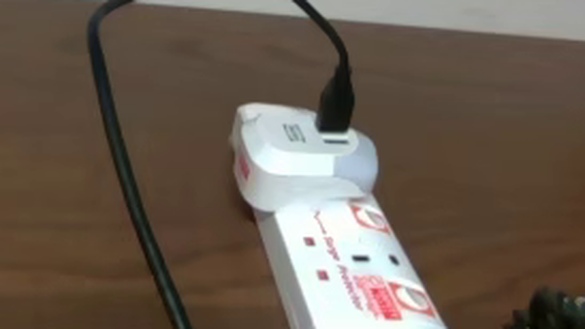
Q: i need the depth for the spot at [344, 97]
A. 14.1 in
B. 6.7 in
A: A
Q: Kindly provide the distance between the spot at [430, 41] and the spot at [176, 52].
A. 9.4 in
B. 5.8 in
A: A
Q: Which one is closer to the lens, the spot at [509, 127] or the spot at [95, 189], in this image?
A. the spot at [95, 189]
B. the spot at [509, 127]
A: A
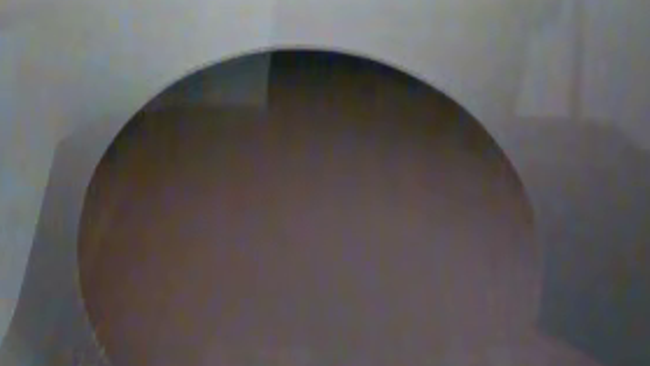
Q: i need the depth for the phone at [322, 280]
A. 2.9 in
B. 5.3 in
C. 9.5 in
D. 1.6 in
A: A
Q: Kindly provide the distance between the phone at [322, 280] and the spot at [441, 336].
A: 0.5 in
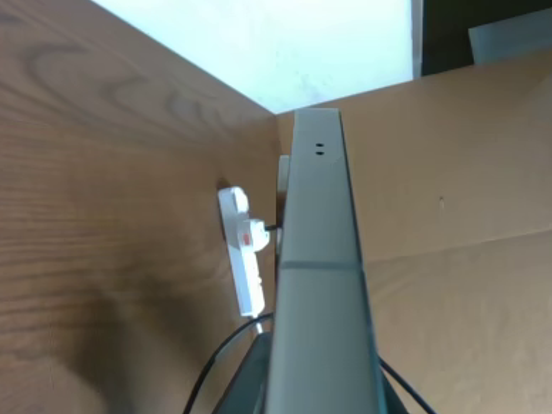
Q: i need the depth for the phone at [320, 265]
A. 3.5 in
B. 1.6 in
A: A
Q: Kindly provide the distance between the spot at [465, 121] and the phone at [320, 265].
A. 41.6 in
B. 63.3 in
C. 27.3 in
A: A
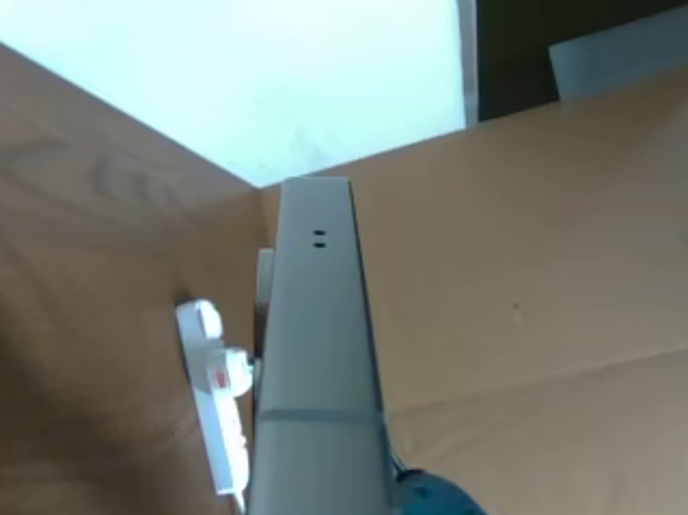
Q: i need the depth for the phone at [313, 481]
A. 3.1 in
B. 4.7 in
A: A
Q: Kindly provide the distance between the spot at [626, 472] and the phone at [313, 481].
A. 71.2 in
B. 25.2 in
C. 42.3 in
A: C
